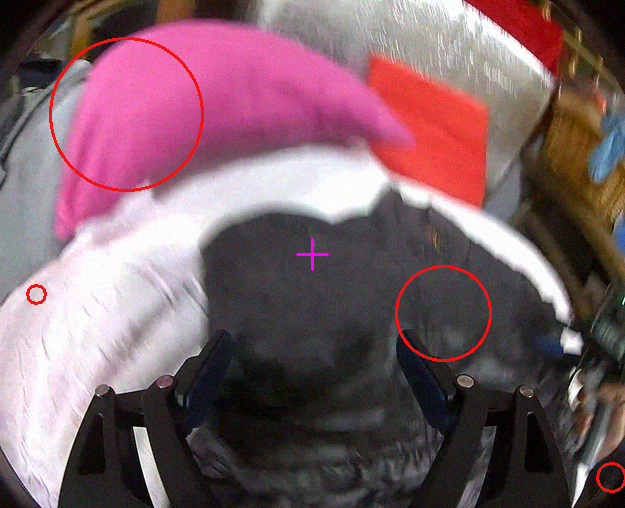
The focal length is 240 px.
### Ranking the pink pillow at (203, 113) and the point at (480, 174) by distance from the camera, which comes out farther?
The point at (480, 174).

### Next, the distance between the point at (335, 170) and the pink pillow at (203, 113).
0.202m.

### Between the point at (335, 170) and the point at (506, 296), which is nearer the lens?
The point at (506, 296).

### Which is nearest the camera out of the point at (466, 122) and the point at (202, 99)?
The point at (202, 99).

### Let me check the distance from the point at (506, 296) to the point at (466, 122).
0.521m.

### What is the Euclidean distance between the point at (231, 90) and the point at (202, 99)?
0.032m.

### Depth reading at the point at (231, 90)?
0.186m.

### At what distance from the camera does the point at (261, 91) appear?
0.205m.

